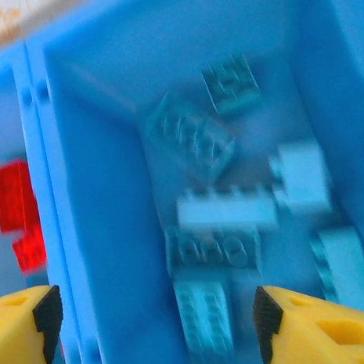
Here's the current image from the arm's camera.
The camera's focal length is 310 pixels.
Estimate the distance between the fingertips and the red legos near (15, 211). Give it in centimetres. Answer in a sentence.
The gap from the gripper tips to the red legos near (15, 211) is around 22.6 cm.

